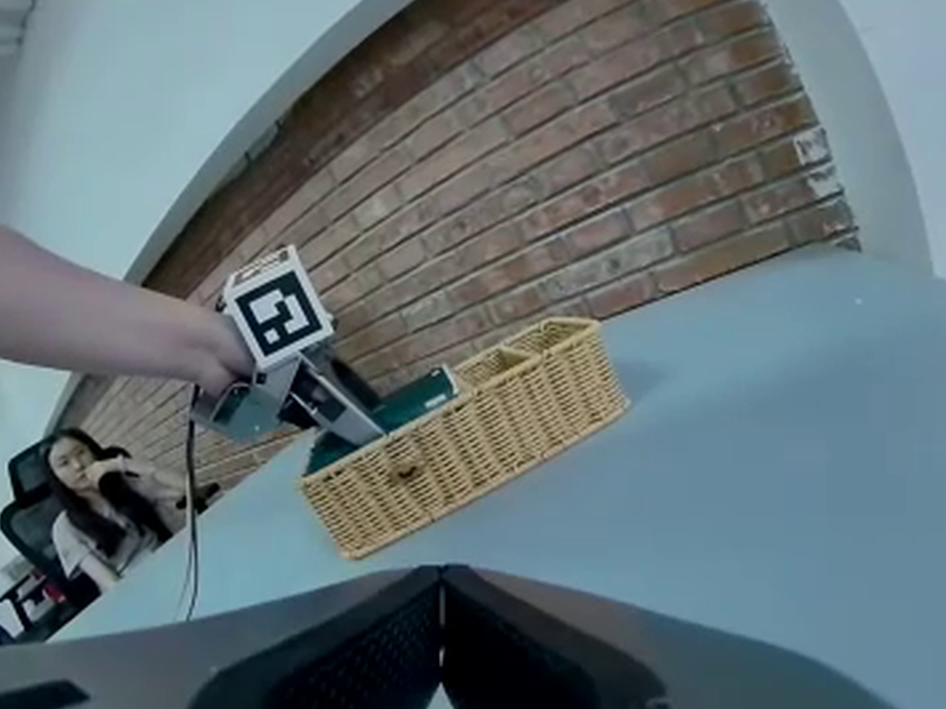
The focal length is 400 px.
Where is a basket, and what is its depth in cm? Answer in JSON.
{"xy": [539, 390], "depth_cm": 33.9}
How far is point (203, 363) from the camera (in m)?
0.31
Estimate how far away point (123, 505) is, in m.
1.02
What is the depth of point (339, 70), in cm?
69.5
